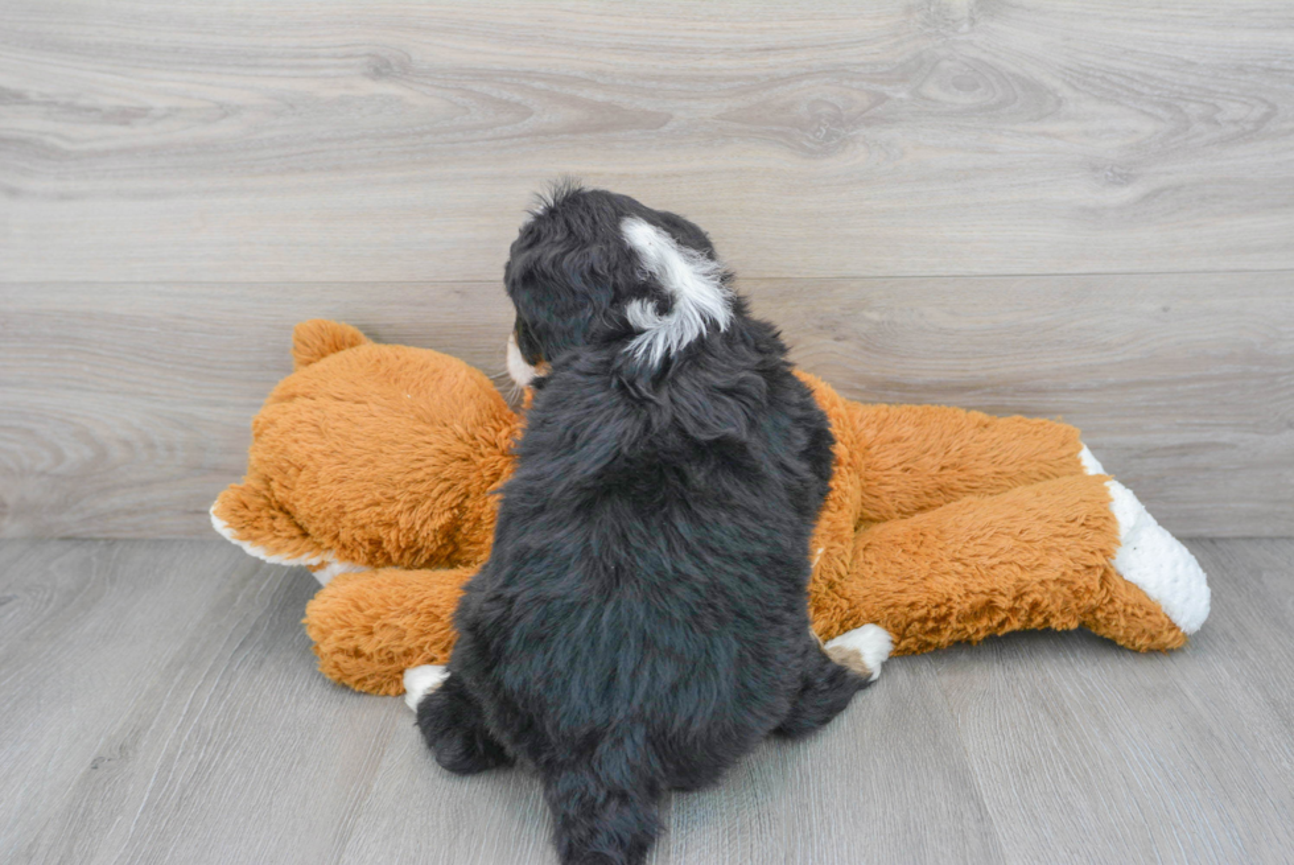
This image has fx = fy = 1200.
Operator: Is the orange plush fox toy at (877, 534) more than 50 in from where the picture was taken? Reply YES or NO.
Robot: NO.
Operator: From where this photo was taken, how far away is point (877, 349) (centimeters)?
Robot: 77.2 cm.
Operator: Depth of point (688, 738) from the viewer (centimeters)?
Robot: 56.5 cm.
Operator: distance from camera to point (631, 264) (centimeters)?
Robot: Estimated at 59.1 cm.
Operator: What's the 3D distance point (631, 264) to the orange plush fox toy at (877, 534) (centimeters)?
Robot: Best guess: 24.0 cm.
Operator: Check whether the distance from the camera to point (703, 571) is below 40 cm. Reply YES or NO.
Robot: NO.
